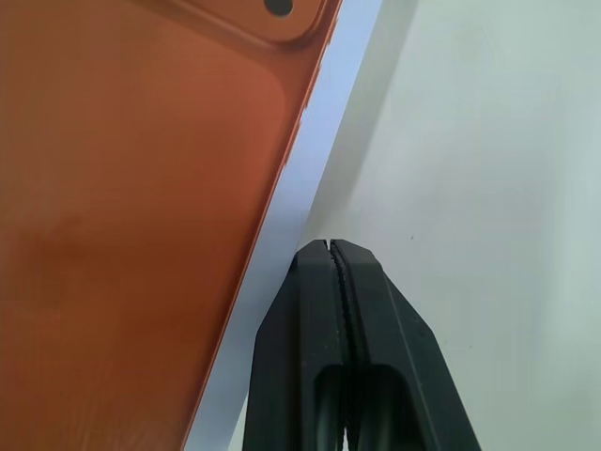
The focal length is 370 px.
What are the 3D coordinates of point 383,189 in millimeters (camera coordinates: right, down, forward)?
(29, -12, 124)

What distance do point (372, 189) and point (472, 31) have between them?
0.225 feet

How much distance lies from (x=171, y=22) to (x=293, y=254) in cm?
6.2

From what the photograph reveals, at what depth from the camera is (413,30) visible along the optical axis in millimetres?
127

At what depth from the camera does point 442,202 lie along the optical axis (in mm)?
129

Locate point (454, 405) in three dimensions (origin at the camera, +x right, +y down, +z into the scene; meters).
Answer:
(0.024, 0.027, 0.056)

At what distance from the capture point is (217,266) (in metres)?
0.09

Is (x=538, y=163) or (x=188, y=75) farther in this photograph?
(x=538, y=163)

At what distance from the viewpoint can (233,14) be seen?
0.09 meters

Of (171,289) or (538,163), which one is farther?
(538,163)

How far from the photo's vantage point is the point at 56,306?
0.08 m

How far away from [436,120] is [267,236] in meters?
0.08

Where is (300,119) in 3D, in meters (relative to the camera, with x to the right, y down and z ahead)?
(0.001, -0.025, 0.087)

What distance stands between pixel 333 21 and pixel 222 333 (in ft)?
0.26

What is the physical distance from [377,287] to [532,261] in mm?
93

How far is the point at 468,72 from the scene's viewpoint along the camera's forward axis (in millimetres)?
132

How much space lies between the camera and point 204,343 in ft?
0.28

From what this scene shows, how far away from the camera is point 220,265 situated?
0.09m

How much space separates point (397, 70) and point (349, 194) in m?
0.05

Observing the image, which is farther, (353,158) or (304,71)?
(353,158)

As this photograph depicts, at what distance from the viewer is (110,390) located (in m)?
0.08
